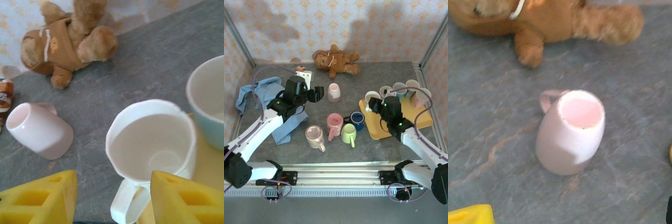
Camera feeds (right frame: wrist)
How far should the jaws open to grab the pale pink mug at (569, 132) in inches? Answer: 3.1 in wide.
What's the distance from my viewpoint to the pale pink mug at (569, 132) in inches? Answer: About 11.1 in.
